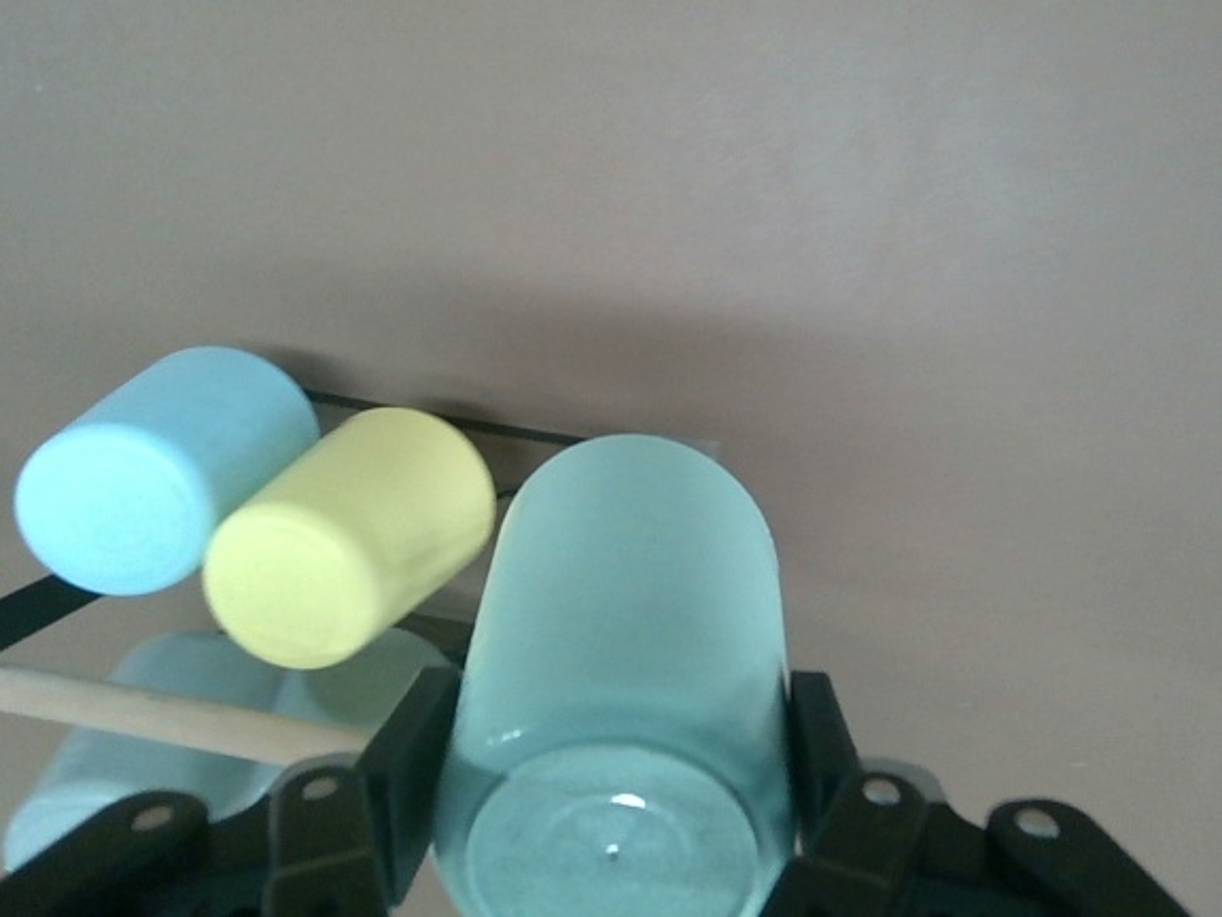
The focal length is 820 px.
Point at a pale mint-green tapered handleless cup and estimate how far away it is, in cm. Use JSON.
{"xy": [616, 788], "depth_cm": 11.9}
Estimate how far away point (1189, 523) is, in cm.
39.3
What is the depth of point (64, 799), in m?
0.27
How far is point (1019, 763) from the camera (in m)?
0.43
